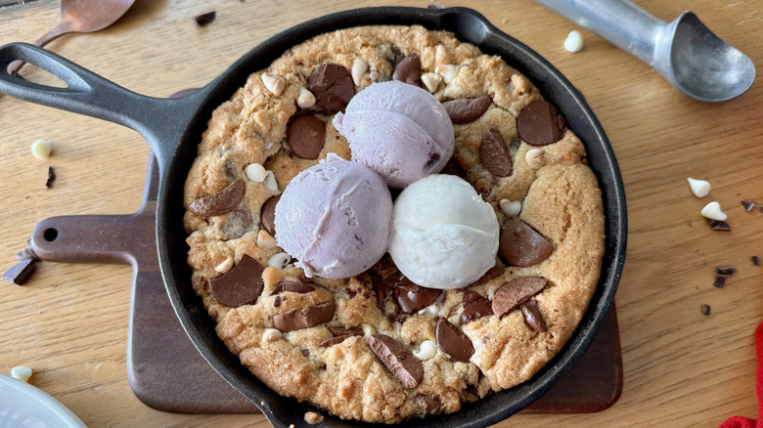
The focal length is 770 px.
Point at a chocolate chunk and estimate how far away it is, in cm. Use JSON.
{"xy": [304, 317], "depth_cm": 39.3}
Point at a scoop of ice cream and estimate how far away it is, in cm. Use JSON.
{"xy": [335, 218], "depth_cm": 38.3}
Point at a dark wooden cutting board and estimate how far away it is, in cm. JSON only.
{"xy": [187, 367], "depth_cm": 44.3}
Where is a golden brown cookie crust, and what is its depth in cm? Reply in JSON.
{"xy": [354, 299], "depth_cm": 40.4}
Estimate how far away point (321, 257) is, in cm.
38.7
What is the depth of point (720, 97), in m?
0.48
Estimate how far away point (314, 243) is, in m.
0.38
